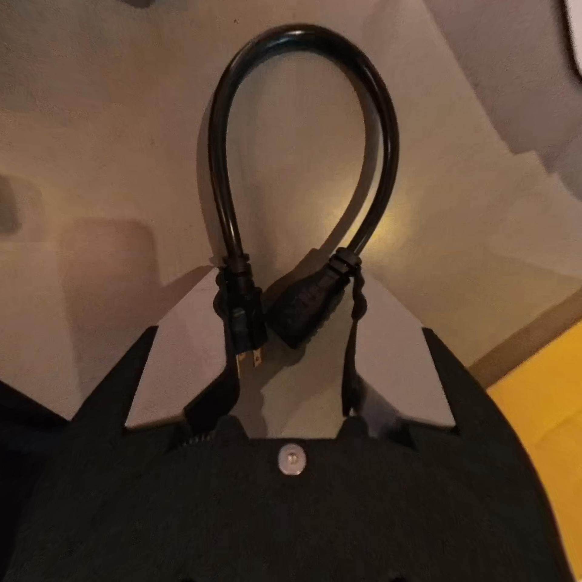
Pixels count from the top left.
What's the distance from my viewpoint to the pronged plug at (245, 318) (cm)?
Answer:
13.2 centimetres
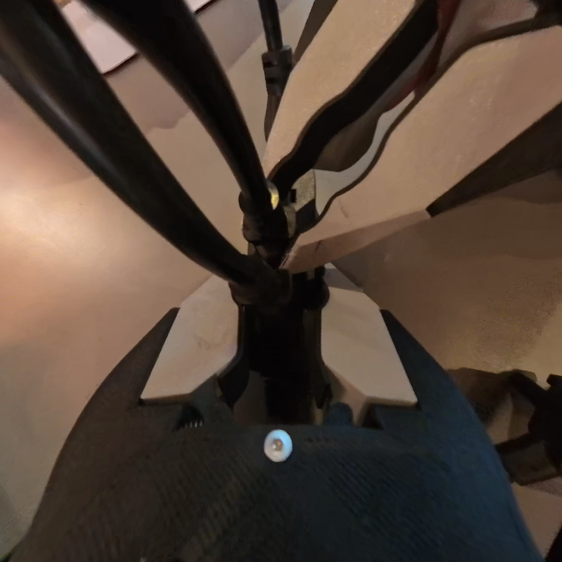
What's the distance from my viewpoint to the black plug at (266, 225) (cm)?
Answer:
8.8 centimetres
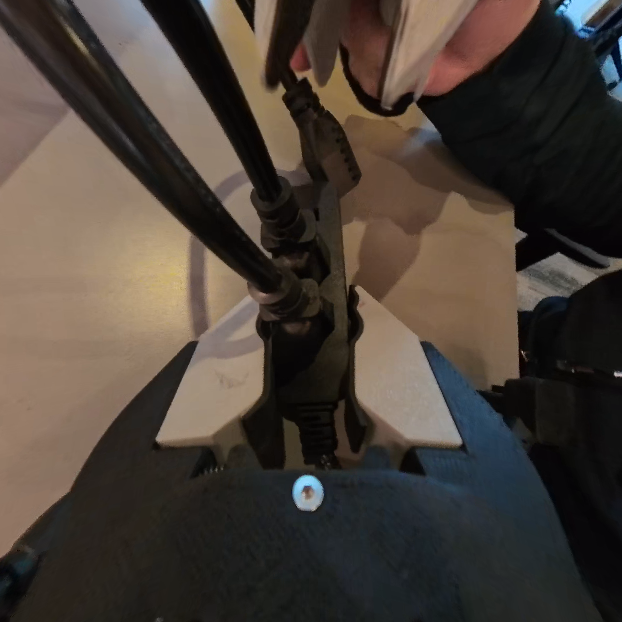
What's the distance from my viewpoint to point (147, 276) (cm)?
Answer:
14.0 centimetres
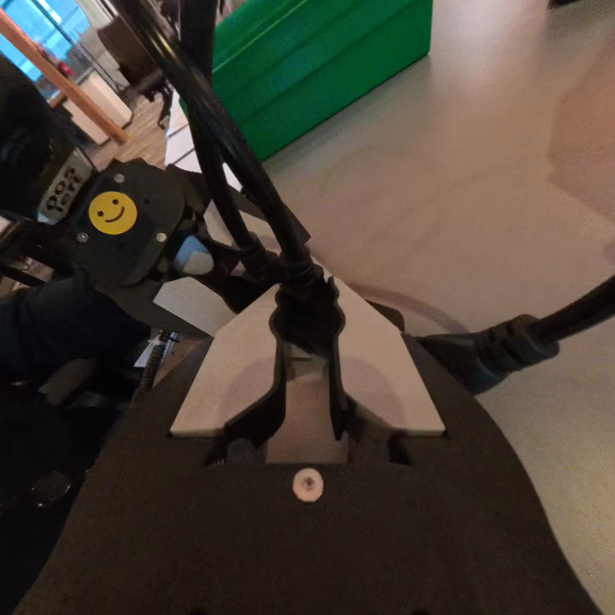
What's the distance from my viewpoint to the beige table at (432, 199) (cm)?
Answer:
20.1 centimetres
